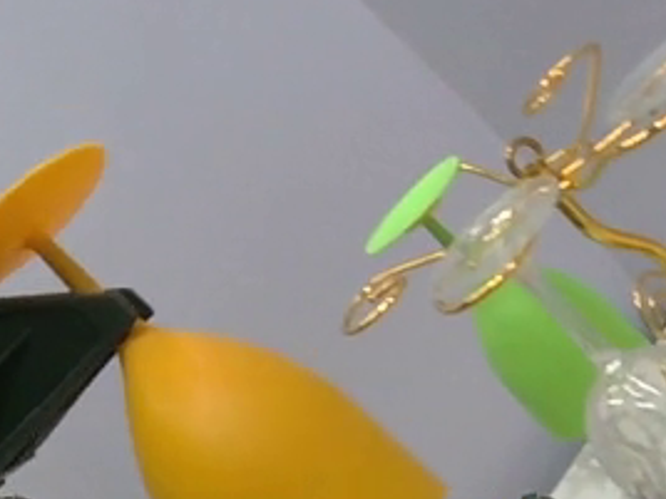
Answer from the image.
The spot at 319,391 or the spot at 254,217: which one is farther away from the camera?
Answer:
the spot at 254,217
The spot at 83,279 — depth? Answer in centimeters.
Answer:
33.8 centimetres
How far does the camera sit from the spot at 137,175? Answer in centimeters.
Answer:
89.8 centimetres
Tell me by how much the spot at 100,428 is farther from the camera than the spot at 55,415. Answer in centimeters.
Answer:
51.0 centimetres
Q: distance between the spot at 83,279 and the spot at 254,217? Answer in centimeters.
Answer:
59.4 centimetres
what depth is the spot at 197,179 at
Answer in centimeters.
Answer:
91.8 centimetres
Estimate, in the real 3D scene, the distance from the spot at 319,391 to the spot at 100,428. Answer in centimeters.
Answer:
55.9 centimetres
